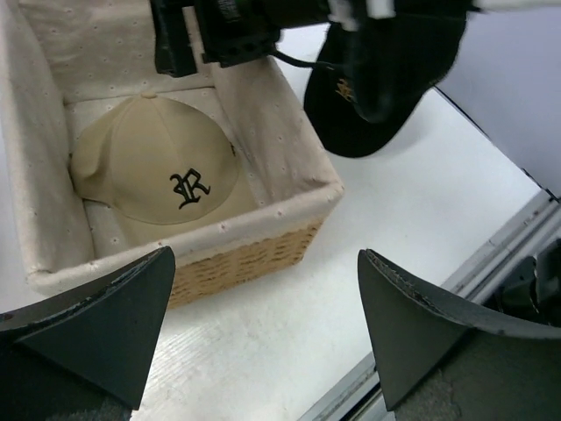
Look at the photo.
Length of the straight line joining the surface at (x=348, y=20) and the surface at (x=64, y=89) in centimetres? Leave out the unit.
43.3
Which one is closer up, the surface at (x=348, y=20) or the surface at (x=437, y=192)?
surface at (x=348, y=20)
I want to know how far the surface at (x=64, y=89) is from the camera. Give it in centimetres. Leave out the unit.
47.4
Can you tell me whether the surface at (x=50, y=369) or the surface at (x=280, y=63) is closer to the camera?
surface at (x=50, y=369)
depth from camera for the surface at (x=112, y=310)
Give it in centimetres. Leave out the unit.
9.4
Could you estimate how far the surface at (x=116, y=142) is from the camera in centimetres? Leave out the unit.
37.7
